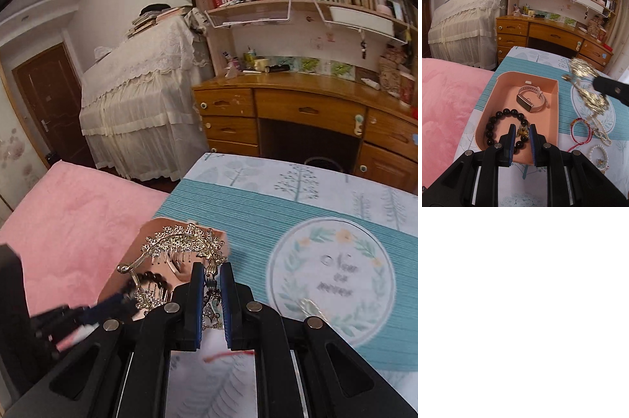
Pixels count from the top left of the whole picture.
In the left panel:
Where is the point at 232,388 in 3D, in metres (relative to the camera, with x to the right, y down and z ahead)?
(0.027, 0.202, 0.154)

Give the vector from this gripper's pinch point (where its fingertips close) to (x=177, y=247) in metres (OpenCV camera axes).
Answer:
(-0.025, -0.016, 0.016)

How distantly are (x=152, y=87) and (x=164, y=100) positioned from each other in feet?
0.466

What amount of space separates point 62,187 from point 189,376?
3.937ft

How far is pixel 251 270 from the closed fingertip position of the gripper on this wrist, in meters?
0.149

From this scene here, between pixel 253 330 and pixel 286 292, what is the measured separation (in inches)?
7.48

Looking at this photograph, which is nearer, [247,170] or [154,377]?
[154,377]

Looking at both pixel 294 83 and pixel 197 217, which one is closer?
pixel 197 217

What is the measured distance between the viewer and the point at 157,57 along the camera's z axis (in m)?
0.913

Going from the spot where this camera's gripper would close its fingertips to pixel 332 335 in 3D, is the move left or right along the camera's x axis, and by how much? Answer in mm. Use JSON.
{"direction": "right", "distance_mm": 43}

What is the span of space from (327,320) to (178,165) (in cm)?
120.8

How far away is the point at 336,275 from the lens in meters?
0.219

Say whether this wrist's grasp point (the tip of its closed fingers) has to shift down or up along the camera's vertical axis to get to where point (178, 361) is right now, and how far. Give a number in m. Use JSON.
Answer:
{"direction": "down", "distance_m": 0.142}

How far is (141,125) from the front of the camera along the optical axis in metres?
1.188

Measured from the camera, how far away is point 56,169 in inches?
49.20

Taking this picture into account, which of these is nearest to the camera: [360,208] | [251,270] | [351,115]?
[251,270]

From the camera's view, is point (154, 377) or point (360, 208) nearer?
point (154, 377)

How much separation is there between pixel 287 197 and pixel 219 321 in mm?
278

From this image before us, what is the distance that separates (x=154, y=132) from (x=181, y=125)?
214mm

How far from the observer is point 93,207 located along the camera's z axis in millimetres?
695

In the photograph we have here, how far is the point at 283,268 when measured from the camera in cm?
24.9

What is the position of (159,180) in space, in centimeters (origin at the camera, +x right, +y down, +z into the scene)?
(-39.9, -23.2, 157.3)

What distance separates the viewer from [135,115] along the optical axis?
45.64 inches

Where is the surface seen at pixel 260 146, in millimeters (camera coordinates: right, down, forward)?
(268, -332, 981)

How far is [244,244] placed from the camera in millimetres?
292

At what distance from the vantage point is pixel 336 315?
183mm

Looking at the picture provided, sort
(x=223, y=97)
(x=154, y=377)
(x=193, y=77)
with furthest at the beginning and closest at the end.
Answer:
1. (x=193, y=77)
2. (x=223, y=97)
3. (x=154, y=377)
